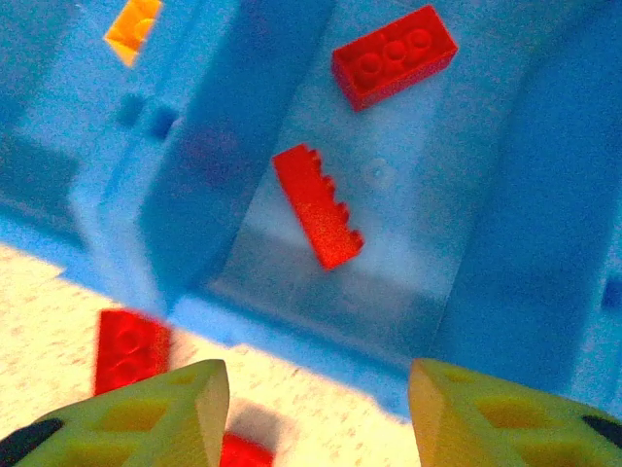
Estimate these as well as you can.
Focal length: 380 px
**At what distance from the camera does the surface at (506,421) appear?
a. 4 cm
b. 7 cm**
b

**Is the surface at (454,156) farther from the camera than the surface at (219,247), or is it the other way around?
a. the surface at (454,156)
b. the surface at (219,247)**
a

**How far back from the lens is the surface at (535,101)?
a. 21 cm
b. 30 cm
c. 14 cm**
a

